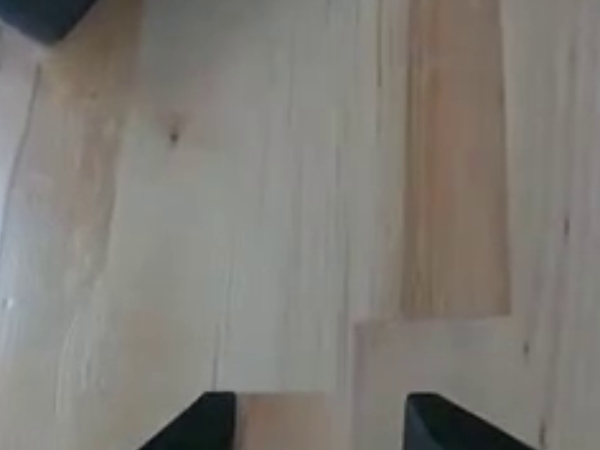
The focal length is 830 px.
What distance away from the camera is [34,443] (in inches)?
10.07

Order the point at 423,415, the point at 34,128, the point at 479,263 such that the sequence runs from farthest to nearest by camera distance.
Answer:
the point at 34,128, the point at 479,263, the point at 423,415

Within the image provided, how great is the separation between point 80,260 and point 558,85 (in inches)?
6.41

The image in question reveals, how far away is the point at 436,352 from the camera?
8.93 inches

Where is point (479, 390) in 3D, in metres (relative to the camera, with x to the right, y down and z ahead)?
(0.047, 0.044, 0.219)

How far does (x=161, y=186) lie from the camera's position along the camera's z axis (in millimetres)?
281

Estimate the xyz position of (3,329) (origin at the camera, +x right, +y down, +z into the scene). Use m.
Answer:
(-0.103, 0.036, 0.278)

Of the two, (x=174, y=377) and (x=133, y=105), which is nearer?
(x=174, y=377)

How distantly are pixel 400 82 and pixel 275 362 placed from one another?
0.319ft

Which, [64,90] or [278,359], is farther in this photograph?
[64,90]

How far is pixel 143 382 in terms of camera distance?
0.25 meters

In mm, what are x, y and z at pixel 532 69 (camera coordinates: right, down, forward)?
(69, -46, 254)

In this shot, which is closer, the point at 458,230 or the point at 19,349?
the point at 458,230

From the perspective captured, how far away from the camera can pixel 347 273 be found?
24.5cm

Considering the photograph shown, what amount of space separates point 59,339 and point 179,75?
0.338 ft

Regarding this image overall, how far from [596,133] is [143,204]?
0.471 ft

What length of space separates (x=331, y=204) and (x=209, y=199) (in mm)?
43

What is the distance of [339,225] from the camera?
0.829 ft

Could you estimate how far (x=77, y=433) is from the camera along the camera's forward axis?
0.25 meters

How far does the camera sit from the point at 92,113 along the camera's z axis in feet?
1.00

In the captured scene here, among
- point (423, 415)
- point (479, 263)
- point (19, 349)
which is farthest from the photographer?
point (19, 349)

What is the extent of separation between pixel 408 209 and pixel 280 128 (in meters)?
0.05

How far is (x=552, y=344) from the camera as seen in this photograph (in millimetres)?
218
